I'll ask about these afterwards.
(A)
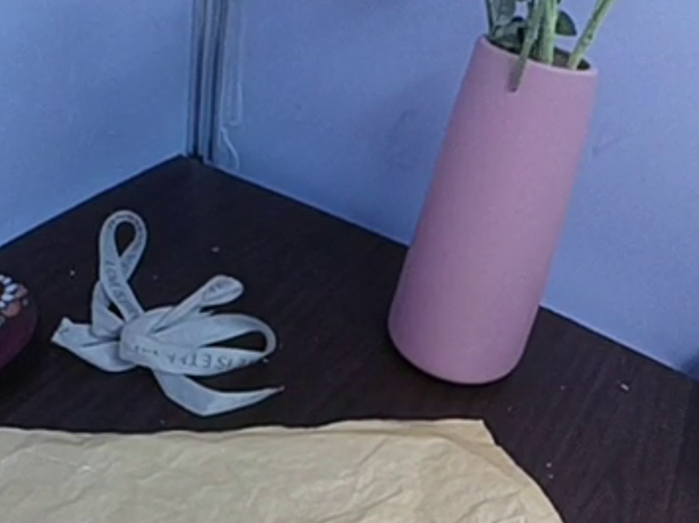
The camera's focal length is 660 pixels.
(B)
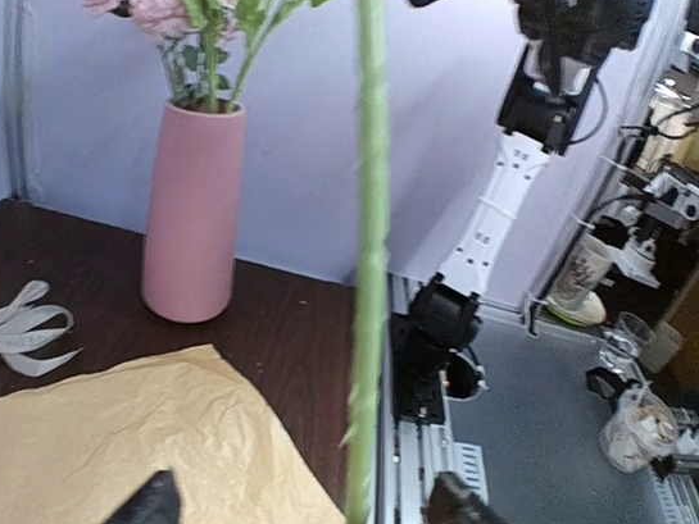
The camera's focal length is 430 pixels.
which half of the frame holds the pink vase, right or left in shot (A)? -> right
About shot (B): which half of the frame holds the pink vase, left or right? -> left
